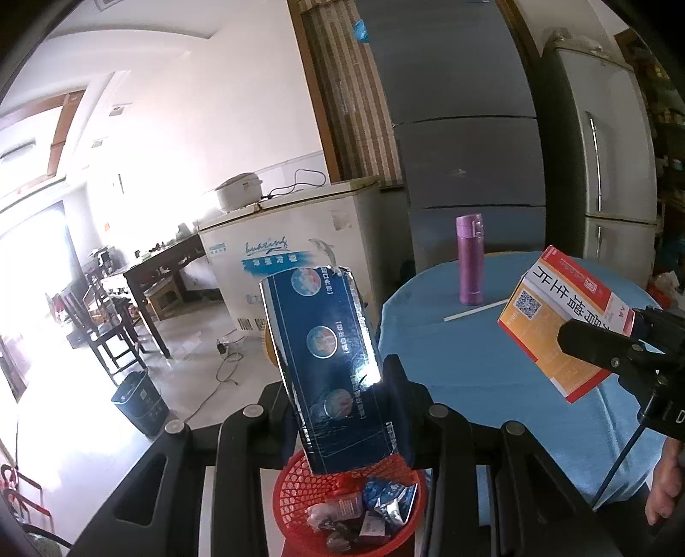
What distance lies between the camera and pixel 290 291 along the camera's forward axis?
110 millimetres

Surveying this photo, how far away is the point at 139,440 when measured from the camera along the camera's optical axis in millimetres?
1026

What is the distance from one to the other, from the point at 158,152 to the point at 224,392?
2688mm

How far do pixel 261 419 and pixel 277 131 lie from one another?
6.835ft

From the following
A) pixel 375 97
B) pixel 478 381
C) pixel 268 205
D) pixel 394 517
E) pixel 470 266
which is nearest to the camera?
pixel 394 517

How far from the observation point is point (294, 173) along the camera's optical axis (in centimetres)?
174.6

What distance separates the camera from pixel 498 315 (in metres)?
0.528

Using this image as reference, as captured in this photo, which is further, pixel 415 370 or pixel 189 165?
pixel 189 165

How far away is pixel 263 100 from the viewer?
5.143 feet

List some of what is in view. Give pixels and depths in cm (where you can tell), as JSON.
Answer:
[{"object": "dark blue carton", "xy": [326, 355], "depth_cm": 9.9}, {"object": "white chest freezer", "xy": [296, 240], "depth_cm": 128.0}, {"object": "dark bin", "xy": [139, 402], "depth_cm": 101.3}, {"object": "red mesh basket", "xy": [299, 492]}]

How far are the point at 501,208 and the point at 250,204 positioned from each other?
4.225 ft

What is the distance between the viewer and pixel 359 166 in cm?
165.0

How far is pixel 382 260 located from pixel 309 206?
509 mm

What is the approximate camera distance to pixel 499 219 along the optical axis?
2.797ft

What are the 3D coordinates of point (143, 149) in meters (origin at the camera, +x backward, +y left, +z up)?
(-2.153, 2.436, 1.768)

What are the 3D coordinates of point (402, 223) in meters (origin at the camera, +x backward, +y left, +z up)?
(-1.650, -0.394, 0.460)

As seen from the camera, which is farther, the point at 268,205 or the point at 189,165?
the point at 189,165

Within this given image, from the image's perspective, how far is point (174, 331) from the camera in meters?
2.264
